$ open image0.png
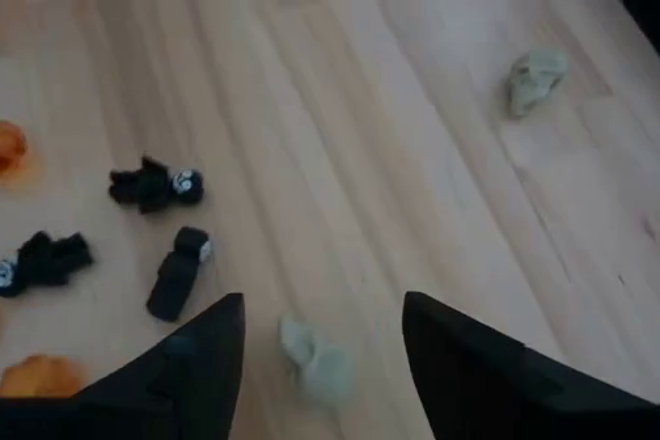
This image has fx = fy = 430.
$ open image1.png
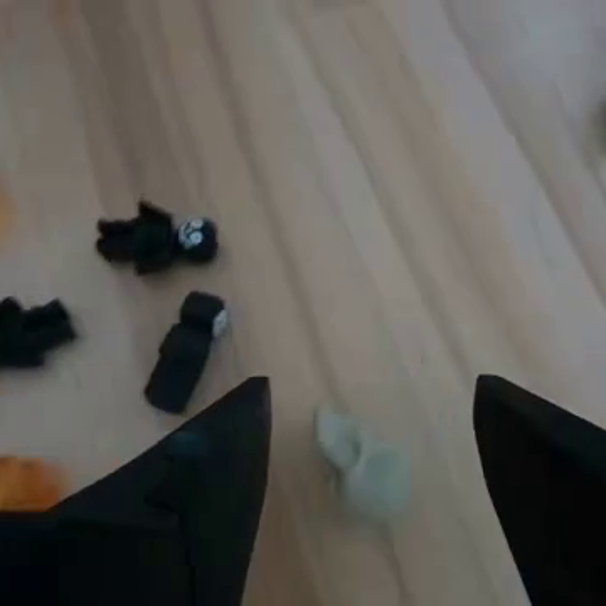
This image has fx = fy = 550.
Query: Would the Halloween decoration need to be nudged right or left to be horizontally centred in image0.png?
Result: Right.
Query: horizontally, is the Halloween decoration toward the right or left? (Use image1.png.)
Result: Left.
